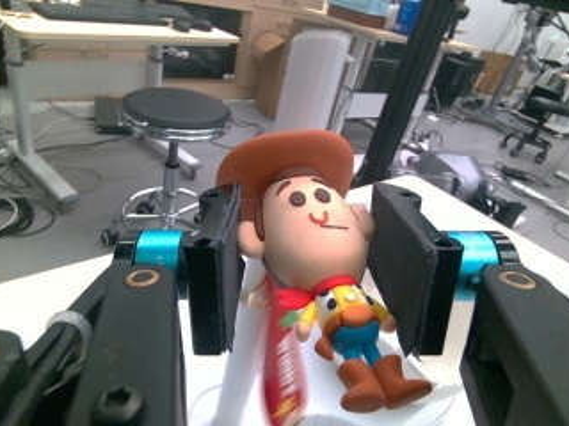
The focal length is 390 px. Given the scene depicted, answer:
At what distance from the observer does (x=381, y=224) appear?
107 millimetres

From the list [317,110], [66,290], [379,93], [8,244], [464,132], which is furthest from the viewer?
[464,132]

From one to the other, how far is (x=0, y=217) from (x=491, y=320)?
1.559 meters

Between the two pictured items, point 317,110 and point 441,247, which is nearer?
point 441,247

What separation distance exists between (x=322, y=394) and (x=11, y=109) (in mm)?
2213

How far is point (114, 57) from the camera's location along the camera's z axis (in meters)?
1.558

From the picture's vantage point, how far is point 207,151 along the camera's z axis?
6.502ft

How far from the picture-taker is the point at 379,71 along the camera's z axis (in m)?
2.210

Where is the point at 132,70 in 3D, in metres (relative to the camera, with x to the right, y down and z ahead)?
(-0.654, -0.616, 1.633)

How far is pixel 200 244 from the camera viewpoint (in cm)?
8.3

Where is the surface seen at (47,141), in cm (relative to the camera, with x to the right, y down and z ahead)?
(-109.3, -33.2, 173.4)

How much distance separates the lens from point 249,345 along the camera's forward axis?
200 mm

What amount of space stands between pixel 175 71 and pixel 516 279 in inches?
100.46

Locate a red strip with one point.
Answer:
(283, 364)

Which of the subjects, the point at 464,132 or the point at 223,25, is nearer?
the point at 223,25

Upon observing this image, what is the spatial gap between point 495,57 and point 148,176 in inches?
137.92

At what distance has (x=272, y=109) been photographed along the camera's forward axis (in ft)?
8.336

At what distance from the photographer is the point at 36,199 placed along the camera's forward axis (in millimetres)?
1390
